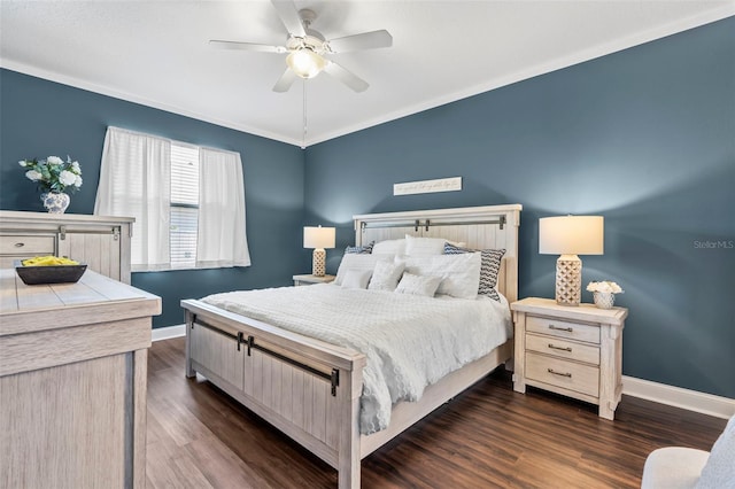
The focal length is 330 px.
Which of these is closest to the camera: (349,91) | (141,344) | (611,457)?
(141,344)

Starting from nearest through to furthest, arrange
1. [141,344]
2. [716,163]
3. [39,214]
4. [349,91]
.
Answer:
[141,344] → [716,163] → [39,214] → [349,91]

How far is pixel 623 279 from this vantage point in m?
2.68

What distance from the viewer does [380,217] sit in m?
4.16

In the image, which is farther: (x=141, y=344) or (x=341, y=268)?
(x=341, y=268)

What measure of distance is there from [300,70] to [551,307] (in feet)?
8.29

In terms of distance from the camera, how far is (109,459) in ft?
2.40

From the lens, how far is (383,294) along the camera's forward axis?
2.88 meters

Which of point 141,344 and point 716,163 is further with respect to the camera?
point 716,163

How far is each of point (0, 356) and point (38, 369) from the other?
2.6 inches

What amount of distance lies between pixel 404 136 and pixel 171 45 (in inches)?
99.2

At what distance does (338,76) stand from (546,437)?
9.42 ft

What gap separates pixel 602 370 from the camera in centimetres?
230

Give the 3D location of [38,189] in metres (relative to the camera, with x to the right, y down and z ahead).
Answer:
(-3.14, -0.52, 3.19)

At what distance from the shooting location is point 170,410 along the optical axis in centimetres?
233

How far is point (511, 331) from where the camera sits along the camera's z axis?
2.94 meters

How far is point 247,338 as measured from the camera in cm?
218

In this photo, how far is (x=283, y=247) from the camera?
5.20m

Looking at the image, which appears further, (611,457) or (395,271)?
(395,271)

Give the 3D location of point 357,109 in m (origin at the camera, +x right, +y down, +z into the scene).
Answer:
(-0.12, -1.65, 4.10)

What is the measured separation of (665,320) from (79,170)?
208 inches

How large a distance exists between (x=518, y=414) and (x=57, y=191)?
14.0ft

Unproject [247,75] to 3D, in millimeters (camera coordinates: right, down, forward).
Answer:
(-1155, -1631, 3223)
